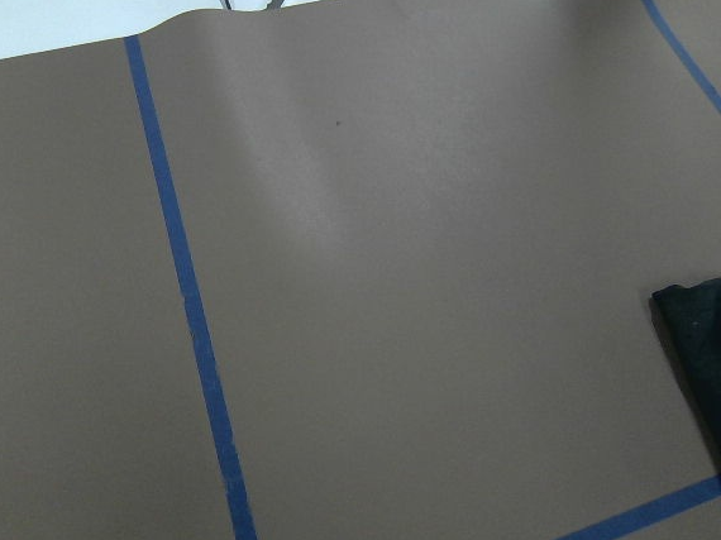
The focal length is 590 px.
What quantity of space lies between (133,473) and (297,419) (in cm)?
8.7

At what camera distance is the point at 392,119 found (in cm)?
40.6

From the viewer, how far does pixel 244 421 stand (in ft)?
1.028

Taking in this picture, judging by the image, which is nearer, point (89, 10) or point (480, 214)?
point (480, 214)

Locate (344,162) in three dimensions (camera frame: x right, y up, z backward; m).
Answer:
(-0.010, 0.071, -0.388)

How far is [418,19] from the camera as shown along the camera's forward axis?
44.8 centimetres

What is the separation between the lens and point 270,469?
30.4 cm

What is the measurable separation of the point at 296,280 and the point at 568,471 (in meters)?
0.182

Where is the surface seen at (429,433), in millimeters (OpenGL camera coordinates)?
(37, -87, -316)

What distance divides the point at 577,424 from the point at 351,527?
0.134 metres

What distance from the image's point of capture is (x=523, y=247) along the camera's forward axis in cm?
36.7

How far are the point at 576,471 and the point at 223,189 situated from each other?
0.861 ft

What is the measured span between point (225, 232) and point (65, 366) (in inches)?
4.57

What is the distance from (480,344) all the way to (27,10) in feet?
1.772

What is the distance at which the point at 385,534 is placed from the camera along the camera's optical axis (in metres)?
0.294

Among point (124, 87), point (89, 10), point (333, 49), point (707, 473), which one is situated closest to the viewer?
point (707, 473)

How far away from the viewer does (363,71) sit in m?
0.423

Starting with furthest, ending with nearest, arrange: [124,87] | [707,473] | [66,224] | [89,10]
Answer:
[89,10] → [124,87] → [66,224] → [707,473]

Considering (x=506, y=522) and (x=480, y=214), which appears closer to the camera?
(x=506, y=522)

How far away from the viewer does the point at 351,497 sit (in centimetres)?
30.1

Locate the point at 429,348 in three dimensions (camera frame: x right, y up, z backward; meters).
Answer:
(0.039, -0.045, -0.335)

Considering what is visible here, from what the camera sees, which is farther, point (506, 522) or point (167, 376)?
point (167, 376)

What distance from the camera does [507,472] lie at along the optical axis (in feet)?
1.016
